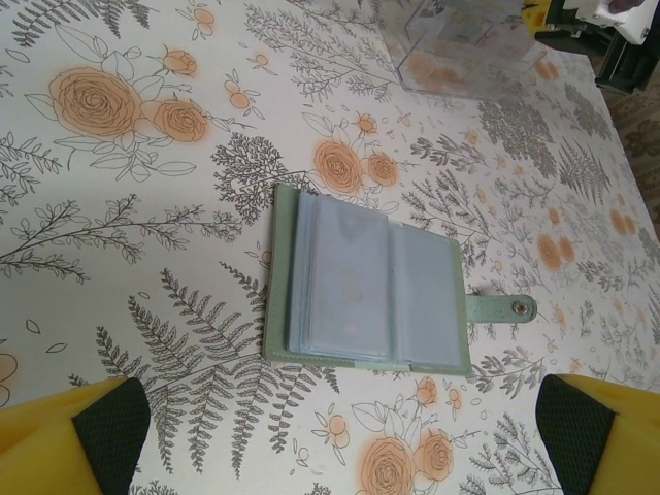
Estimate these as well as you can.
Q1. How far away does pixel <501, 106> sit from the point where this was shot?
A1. About 453mm.

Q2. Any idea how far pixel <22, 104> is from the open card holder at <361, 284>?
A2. About 193mm.

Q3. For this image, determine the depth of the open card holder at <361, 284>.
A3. About 246mm.

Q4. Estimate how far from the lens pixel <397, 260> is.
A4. About 272mm.

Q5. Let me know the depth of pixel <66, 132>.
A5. About 188mm.

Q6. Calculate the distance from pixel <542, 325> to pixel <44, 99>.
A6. About 396mm.

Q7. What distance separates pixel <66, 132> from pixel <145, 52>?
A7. About 70mm.

